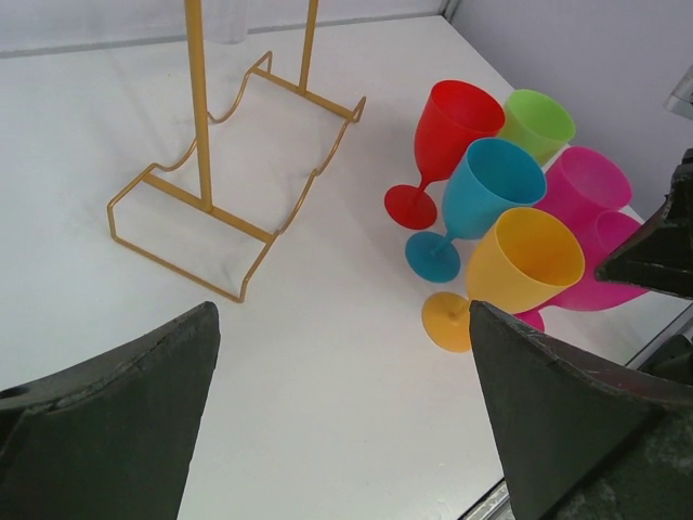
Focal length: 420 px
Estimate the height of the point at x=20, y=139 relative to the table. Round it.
About 0.00 metres.
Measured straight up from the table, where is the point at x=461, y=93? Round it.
About 0.16 metres.
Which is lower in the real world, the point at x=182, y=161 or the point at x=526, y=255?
The point at x=182, y=161.
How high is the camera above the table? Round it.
About 0.41 metres.
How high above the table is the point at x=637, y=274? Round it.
About 0.18 metres.
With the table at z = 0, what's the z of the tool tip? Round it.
About 0.27 metres.
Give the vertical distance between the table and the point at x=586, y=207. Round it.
About 0.16 metres.
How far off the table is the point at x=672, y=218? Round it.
About 0.24 metres.
